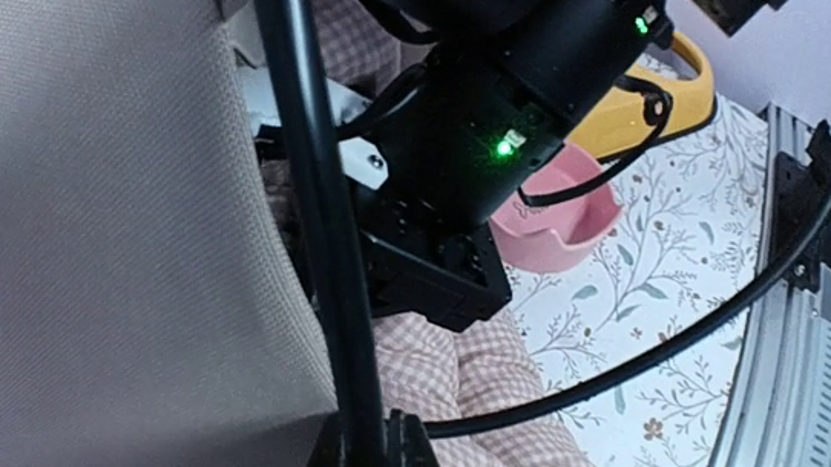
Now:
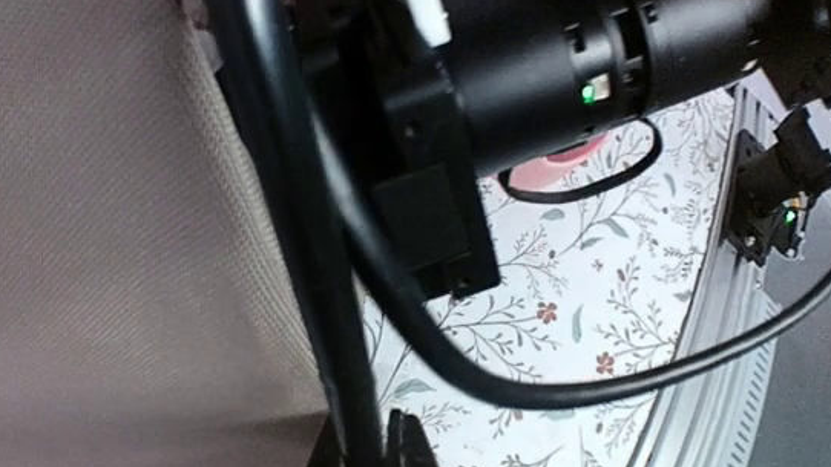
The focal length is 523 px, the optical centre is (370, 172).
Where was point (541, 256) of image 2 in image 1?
[577, 336]
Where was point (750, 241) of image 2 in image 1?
[800, 269]
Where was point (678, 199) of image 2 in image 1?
[717, 245]
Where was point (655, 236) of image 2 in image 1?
[696, 290]
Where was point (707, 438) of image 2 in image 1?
out of view
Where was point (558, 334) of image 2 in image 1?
[601, 409]
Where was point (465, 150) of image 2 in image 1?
moved
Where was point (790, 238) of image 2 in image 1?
out of view
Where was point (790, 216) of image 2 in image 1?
out of view
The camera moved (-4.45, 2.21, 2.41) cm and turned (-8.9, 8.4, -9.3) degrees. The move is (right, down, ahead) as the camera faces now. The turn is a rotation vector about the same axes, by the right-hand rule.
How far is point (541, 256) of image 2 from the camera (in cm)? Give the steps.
Same point in image 1: (577, 336)
Lens distortion: too large to triangulate
Depth ≈ 37.6 cm
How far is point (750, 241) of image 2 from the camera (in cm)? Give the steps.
Same point in image 1: (800, 269)
Lens distortion: too large to triangulate
Depth ≈ 44.6 cm
